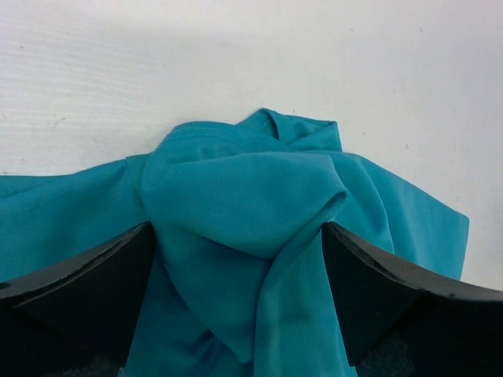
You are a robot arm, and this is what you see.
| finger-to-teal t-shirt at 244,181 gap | 2.3 centimeters. |
